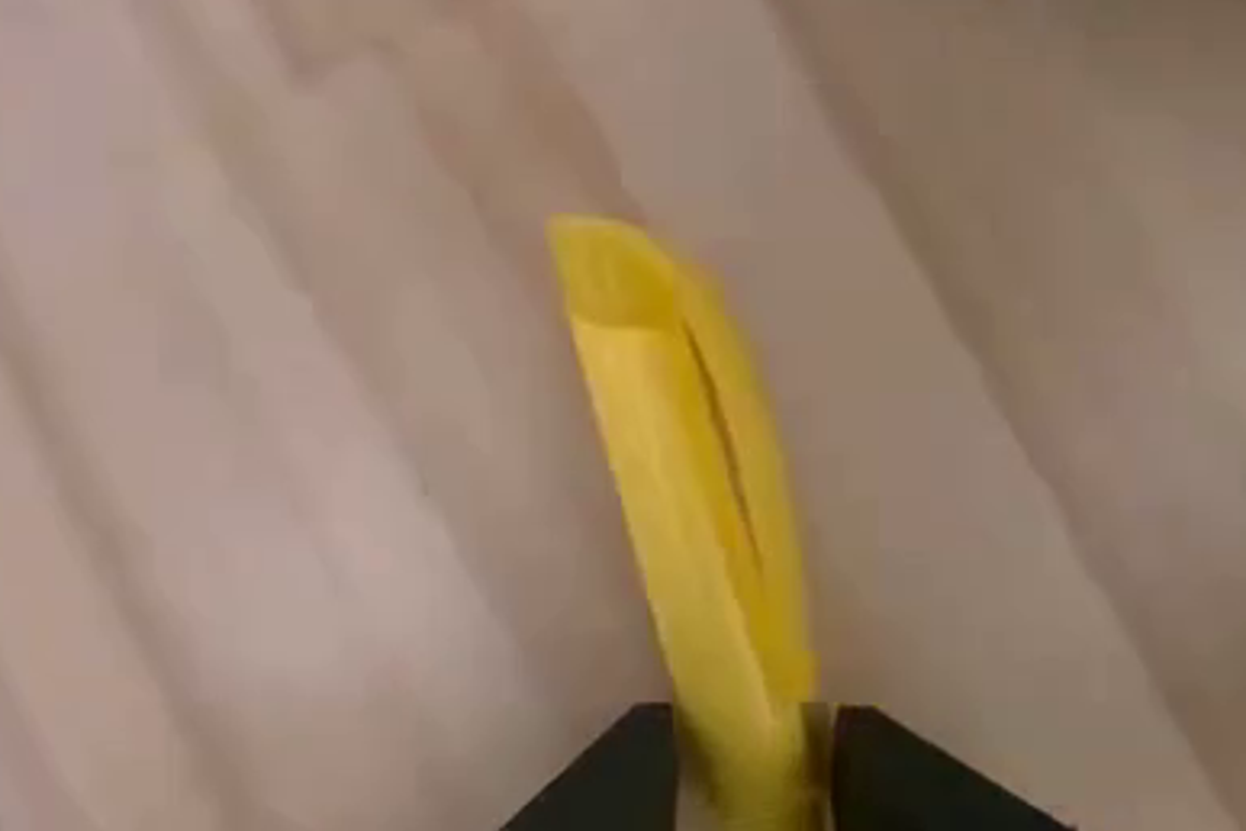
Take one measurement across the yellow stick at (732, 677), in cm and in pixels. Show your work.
True size ≈ 1.4 cm
Edges: (673, 694), (813, 654)
Size in the image = √((813 - 673)² + (694 - 654)²) = 146 px
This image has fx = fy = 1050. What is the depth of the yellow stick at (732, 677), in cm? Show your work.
Distance = focal length × true size / size in the image = 1050 × 1.4 / 146 = 10.1 cm
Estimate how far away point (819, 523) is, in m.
0.11
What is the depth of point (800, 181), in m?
0.11
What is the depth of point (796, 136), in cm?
11.0
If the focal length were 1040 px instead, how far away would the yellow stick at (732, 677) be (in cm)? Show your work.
Distance = focal length × true size / size in the image = 1040 × 1.4 / 146 = 10.0 cm
